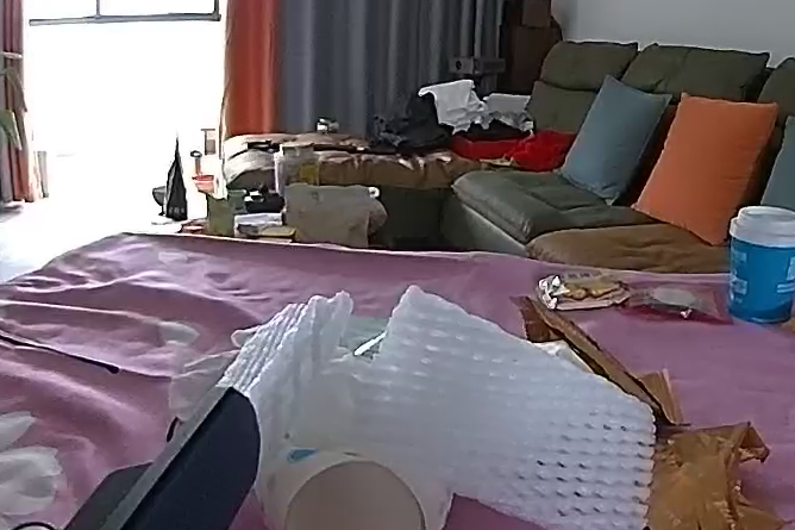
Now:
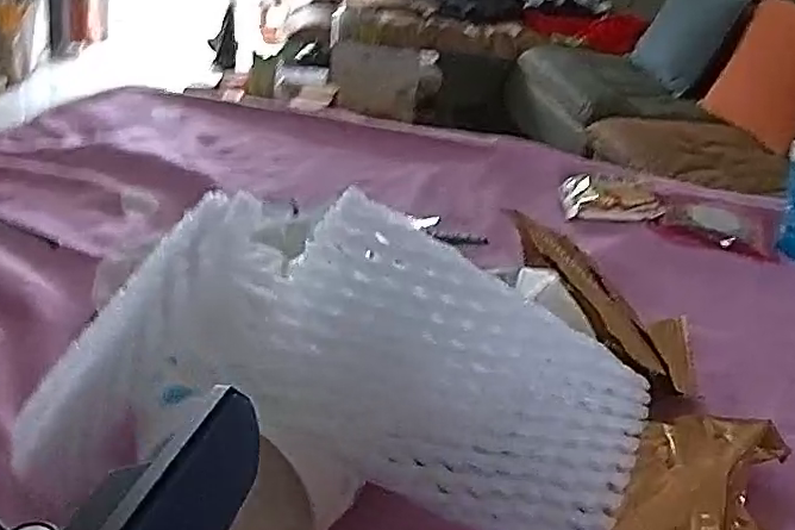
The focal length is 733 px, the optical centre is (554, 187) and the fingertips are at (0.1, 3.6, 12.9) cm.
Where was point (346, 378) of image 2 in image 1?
[433, 422]
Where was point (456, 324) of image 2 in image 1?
[507, 377]
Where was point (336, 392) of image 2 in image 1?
[429, 432]
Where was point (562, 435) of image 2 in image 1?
[597, 449]
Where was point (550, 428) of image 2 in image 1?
[587, 444]
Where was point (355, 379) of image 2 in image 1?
[440, 422]
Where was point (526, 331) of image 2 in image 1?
[559, 378]
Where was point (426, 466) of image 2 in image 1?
[505, 478]
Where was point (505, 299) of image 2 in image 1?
[539, 356]
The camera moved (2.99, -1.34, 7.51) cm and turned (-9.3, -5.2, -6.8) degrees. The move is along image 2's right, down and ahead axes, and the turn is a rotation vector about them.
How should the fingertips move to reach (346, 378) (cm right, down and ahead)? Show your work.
Match in image 1: (433, 422)
Lens distortion: small
Corrected for the turn = (433, 422) rotated by (9.3, 5.2, 6.8) degrees = (485, 283)
Shift in x = 485 − 346 = 139 px
Pixels from centre = 485 − 554 = -69 px
Depth = (focal length × move right − pixels from centre × move ahead) / shift = (733 × 2.99 − (-69) × 7.51) / 139 = (2191.67 − (-518.19)) / 139 = 2709.86 / 139 = 19.5 cm
Right of the camera ≈ -5.8 cm
Down from the camera ≈ 5.3 cm
Offset = (right, down, depth) − fingertips = (-5.8, 5.3, 19.5) − (0.1, 3.6, 12.9) = (-5.9, 1.7, 6.6) cm
Between the fingers? no
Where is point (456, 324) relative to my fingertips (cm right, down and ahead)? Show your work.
Match in image 1: (507, 377)
Lens distortion: small
Corrected for the turn = (507, 377) rotated by (9.3, 5.2, 6.8) degrees = (559, 251)
Shift in x = 559 − 456 = 103 px
Pixels from centre = 559 − 554 = 5 px
Depth = (focal length × move right − pixels from centre × move ahead) / shift = (733 × 2.99 − 5 × 7.51) / 103 = (2191.67 − 37.55) / 103 = 2154.12 / 103 = 20.9 cm
Right of the camera = (x − centre x) × depth / focal length = (456 − 554) × 20.9 / 733 = -2.8 cm
Down from the camera = (y − centre y) × depth / focal length = (324 − 187) × 20.9 / 733 = 3.9 cm
Offset = (right, down, depth) − fingertips = (-2.8, 3.9, 20.9) − (0.1, 3.6, 12.9) = (-2.9, 0.3, 8.0) cm
Between the fingers? no
